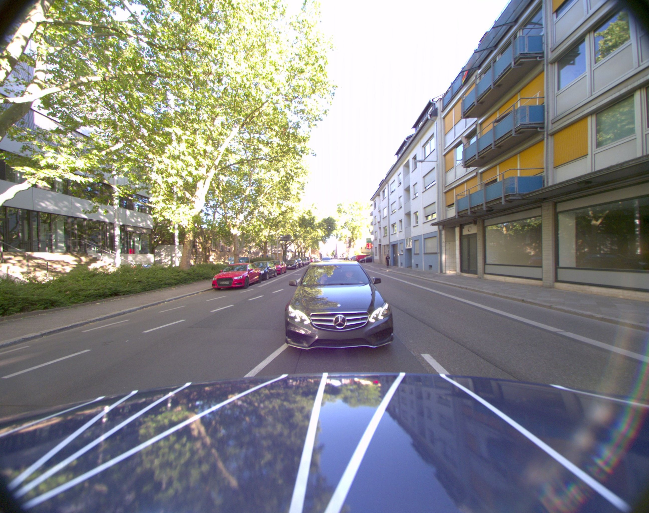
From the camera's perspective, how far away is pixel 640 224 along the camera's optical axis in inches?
584

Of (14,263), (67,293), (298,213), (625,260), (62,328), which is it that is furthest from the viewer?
(298,213)

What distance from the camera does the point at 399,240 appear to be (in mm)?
28123

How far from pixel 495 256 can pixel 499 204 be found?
4.35m

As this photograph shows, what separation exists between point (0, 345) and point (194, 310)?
396 cm

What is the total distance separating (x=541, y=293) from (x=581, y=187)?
390cm

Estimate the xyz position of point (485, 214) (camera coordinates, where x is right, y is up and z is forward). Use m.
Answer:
(8.13, 2.28, 11.59)

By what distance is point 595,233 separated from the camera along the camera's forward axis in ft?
41.6

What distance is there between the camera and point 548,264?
8991 mm

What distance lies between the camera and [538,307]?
698cm

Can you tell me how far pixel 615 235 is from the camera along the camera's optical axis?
12651 millimetres

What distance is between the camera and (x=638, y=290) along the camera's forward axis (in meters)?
6.49

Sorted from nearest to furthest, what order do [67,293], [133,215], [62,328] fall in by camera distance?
[62,328]
[67,293]
[133,215]

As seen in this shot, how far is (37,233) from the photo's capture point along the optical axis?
17.9 meters

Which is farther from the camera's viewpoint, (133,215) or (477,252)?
(133,215)

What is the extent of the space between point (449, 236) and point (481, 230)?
3908mm

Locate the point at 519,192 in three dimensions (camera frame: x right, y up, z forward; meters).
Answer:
(7.65, 2.63, 9.00)

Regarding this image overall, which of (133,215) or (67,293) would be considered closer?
(67,293)

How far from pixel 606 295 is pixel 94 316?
16.1 metres

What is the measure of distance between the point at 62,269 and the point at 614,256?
31.4m

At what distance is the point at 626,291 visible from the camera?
6.71 metres

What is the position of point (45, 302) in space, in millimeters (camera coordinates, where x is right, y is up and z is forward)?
(-8606, -1352, 7011)

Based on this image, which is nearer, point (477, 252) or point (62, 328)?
point (62, 328)
